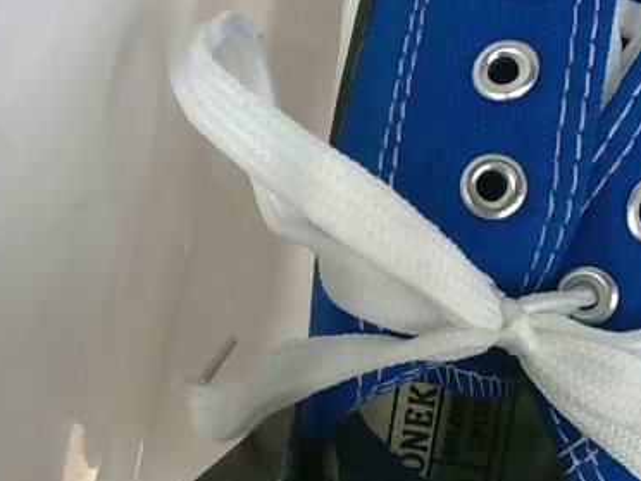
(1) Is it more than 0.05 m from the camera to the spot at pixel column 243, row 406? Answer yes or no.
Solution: yes
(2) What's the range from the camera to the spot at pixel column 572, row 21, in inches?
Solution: 4.4 in
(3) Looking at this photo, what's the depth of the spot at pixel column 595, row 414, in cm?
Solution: 10.8 cm
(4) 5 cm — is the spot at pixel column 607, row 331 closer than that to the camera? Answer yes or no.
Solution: no
